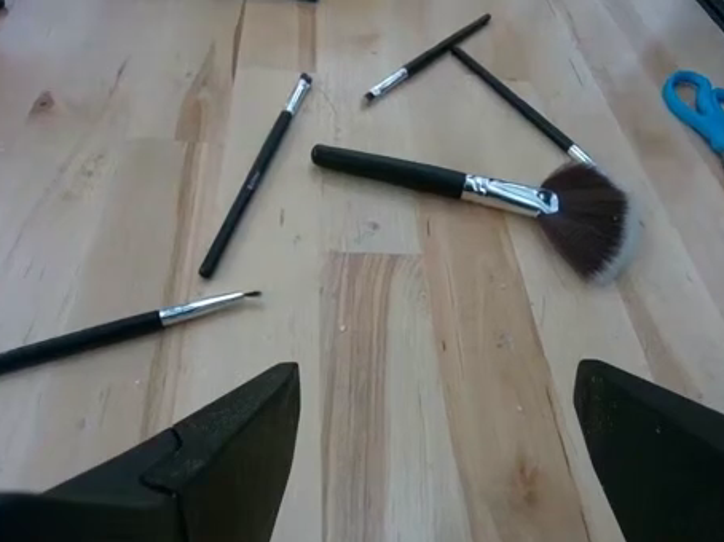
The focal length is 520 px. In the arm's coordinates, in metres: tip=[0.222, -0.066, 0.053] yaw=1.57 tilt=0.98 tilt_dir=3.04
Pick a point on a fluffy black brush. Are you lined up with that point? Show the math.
Fluffy black brush: at (491, 190)
Going straight down, the gripper lands at: (392, 473)
Error right in the picture: about 0.044 m
Error up in the picture: about 0.124 m
Picture right, in the arm's axes = (cos(yaw), sin(yaw)) = (cos(1.57), sin(1.57)) = (0.001, 1.000)
Picture up, in the arm's axes = (-sin(yaw), cos(yaw)) = (-1.000, 0.001)
Move = error right * picture right + error up * picture up = 0.044 * (0.001, 1.000) + 0.124 * (-1.000, 0.001) = (-0.124, 0.044) m
New position = tip + move = (0.222, -0.066) + (-0.124, 0.044) = (0.098, -0.022) m
Distance to move = sqrt((-0.124)^2 + 0.044^2) = 0.132 m
Lined up (within 0.02 m)? 0.132 >= 0.02, so no
